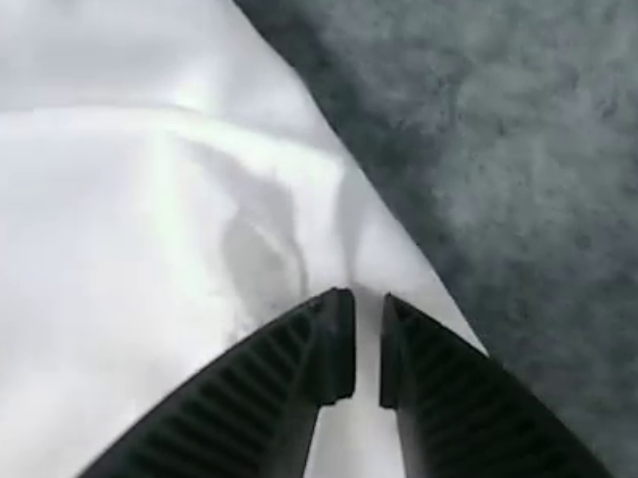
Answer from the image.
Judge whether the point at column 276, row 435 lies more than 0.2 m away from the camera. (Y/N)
N.

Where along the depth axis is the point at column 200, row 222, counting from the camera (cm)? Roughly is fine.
~14 cm.

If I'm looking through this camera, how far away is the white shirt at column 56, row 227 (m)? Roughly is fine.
~0.14 m.

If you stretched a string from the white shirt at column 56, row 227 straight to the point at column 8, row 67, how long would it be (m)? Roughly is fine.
~0.03 m.

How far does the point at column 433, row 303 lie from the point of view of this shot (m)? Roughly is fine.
~0.15 m.

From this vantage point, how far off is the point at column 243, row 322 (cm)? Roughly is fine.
~15 cm.

